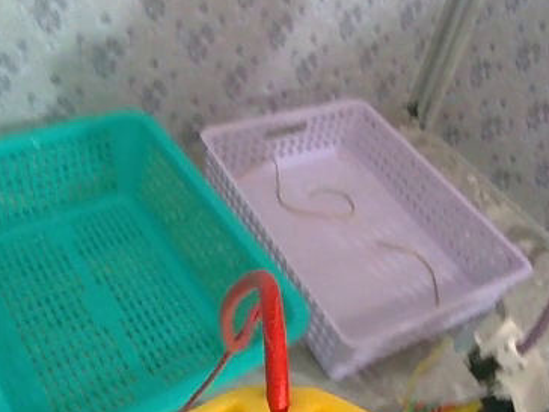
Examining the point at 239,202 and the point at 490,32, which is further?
the point at 490,32

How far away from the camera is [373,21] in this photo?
85.1cm

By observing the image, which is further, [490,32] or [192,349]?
[490,32]

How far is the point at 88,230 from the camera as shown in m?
0.681

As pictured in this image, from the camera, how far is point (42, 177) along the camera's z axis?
65.8cm

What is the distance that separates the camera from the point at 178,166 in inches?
25.11

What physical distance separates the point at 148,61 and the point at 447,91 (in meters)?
0.528

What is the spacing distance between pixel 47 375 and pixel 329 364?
0.269 meters

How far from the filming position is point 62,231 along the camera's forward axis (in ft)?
2.213

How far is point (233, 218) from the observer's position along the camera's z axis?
1.940 ft

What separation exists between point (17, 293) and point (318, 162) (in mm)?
431

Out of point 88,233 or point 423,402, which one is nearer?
point 423,402

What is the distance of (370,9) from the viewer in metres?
0.831

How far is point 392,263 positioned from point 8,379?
443 mm

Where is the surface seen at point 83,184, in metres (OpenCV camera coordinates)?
(-0.225, -0.025, 0.695)

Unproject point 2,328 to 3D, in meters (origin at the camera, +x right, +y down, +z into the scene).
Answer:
(-0.264, 0.118, 0.569)

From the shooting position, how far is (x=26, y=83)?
2.071 ft

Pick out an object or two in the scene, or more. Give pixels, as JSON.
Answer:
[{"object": "single thin red wire", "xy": [269, 344]}]
